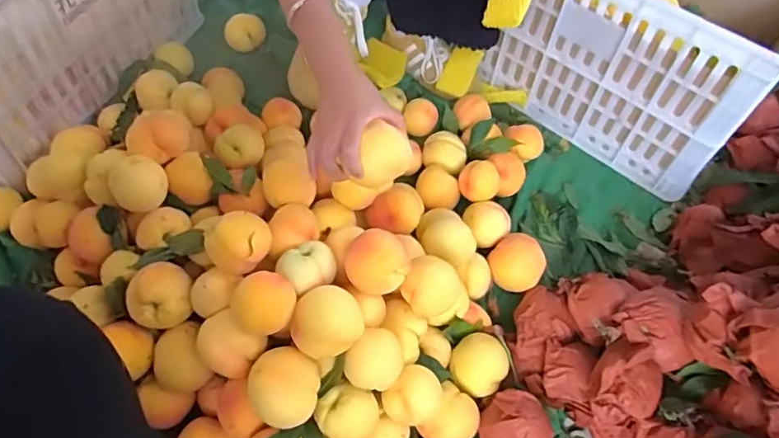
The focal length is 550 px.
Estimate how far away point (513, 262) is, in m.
0.765
